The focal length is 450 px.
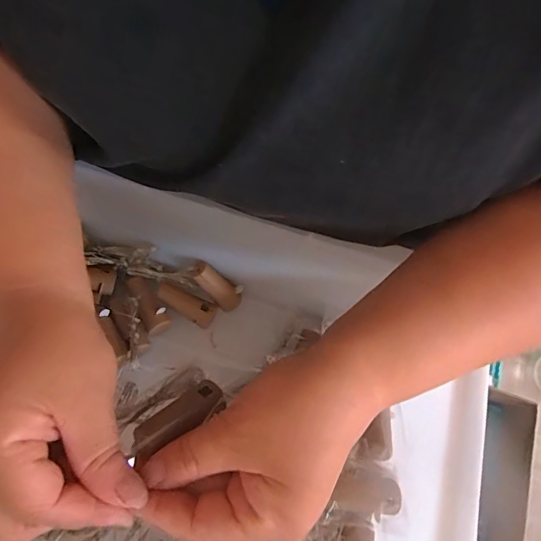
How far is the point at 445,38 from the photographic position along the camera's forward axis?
0.168m

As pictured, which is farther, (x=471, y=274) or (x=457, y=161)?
(x=471, y=274)

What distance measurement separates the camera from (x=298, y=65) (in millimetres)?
182

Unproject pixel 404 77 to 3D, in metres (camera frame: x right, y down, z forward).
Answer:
(0.053, -0.076, 0.181)

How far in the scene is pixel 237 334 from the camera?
382 mm

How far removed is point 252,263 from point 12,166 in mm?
184

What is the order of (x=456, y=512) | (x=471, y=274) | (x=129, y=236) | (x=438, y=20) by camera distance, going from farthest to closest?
(x=129, y=236) → (x=456, y=512) → (x=471, y=274) → (x=438, y=20)

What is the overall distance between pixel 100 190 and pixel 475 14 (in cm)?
24.7

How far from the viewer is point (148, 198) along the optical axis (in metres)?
0.320

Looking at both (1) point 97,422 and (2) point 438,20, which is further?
(1) point 97,422

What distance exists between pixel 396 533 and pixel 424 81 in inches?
10.15

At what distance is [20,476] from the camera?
0.569 ft

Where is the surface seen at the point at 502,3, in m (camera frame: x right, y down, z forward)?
(0.080, -0.091, 0.157)

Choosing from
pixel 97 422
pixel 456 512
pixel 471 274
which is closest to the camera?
pixel 97 422

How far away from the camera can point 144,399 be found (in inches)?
9.67

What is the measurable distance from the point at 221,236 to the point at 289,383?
169mm

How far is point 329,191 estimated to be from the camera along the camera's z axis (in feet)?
0.738

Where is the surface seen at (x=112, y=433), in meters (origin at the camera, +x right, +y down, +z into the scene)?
(-0.073, 0.075, 0.203)

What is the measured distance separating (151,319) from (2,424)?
181 millimetres

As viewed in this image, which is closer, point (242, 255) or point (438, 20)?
point (438, 20)

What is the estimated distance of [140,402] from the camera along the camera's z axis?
244 mm

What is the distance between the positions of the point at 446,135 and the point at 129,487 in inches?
8.18

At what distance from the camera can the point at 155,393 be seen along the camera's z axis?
9.82 inches
